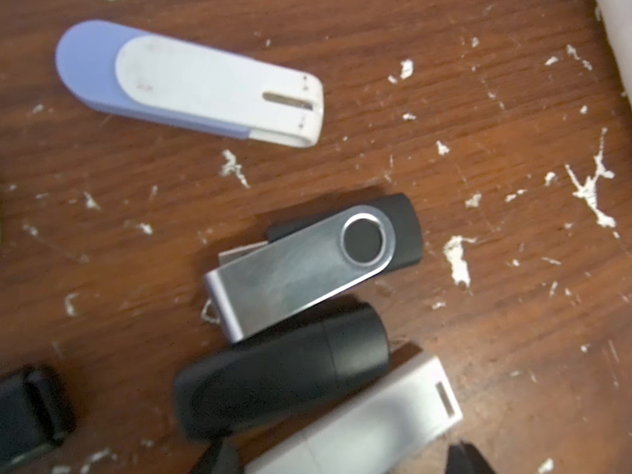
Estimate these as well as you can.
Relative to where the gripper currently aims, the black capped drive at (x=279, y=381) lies 1.5 centimetres left and 1.5 centimetres up.
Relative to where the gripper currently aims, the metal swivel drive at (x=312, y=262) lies 0.8 centimetres left and 3.5 centimetres up.
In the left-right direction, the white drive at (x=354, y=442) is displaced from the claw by 0.2 centimetres right.
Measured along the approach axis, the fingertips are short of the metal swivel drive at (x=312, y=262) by 1.9 centimetres.
